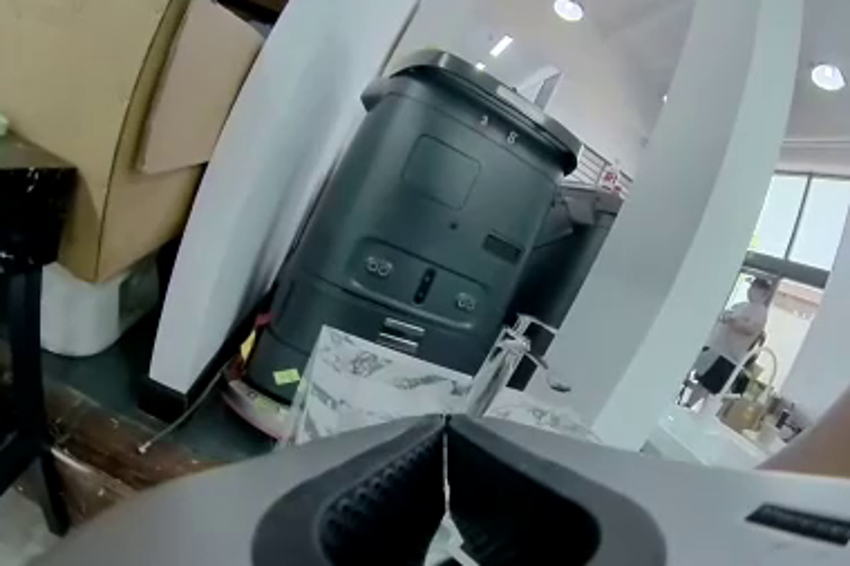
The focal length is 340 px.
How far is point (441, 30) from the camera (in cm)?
164.4
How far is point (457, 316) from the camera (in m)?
0.816
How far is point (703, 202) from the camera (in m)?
0.556
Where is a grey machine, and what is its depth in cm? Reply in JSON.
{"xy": [423, 231], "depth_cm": 74.8}
